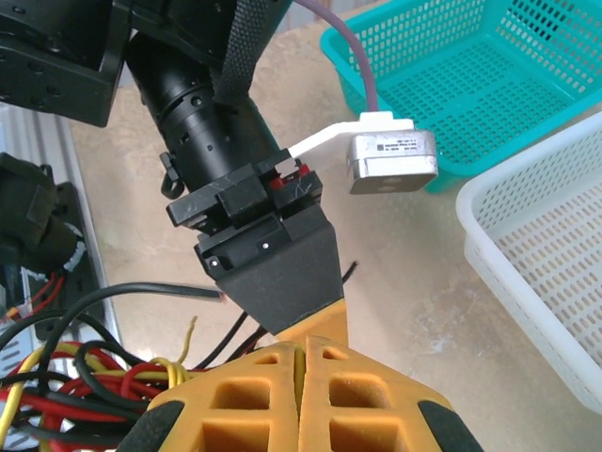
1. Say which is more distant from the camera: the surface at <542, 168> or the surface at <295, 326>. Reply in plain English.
The surface at <542, 168> is the more distant one.
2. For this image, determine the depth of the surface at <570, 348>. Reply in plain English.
It's about 282 mm away.
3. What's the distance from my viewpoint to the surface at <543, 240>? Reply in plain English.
427 mm, roughly.
